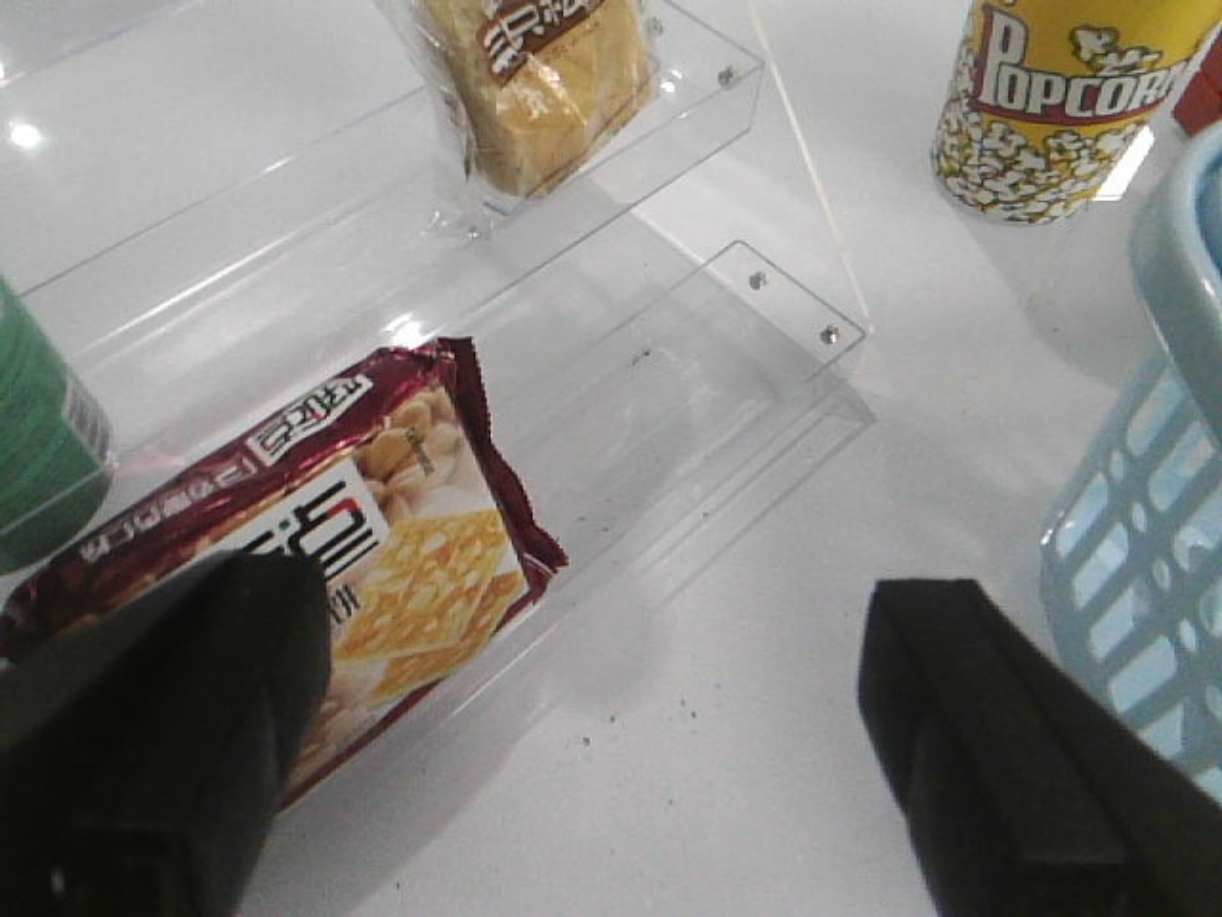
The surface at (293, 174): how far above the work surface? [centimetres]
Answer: 0
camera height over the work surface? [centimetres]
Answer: 36
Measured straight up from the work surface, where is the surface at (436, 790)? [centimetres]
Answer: 0
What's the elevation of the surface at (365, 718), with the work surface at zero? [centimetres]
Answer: 3
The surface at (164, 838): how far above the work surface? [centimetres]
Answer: 28
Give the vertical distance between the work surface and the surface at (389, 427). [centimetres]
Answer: 13
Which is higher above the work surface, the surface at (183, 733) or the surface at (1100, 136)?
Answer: surface at (183, 733)
